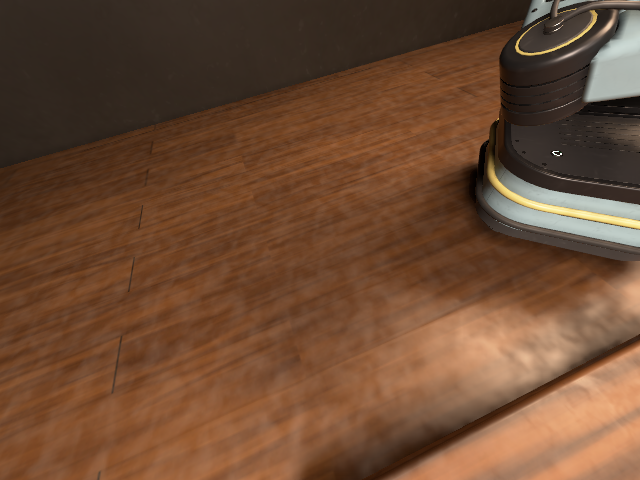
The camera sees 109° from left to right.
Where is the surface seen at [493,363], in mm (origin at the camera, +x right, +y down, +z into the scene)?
(371, 264, 493)

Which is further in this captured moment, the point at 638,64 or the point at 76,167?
the point at 76,167

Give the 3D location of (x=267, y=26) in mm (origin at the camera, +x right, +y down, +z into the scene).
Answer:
(-290, -1179, 1274)

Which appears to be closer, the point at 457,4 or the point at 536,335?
the point at 536,335

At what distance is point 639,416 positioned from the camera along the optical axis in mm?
366

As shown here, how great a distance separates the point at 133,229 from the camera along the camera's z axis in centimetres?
87.7

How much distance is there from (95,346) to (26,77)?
1418 mm

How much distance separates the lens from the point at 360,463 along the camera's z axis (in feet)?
1.40

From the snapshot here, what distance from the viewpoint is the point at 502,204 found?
1.928 feet

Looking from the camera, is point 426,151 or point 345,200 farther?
point 426,151

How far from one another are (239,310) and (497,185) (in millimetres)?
738

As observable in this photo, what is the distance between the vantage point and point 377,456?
0.43 metres

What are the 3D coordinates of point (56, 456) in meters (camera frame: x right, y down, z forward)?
(-0.556, 0.457, 0.487)

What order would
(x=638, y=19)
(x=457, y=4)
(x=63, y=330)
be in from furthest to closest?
(x=457, y=4)
(x=63, y=330)
(x=638, y=19)

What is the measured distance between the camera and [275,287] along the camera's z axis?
0.66 meters

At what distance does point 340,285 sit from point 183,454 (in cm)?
48.4

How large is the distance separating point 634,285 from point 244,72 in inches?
72.59

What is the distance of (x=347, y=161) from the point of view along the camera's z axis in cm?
97.0

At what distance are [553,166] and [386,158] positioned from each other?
0.55 meters

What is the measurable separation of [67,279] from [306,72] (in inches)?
63.50

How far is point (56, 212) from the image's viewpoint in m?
1.00

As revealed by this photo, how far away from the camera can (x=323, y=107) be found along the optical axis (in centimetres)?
128.7

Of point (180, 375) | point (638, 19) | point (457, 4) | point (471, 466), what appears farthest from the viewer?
point (457, 4)
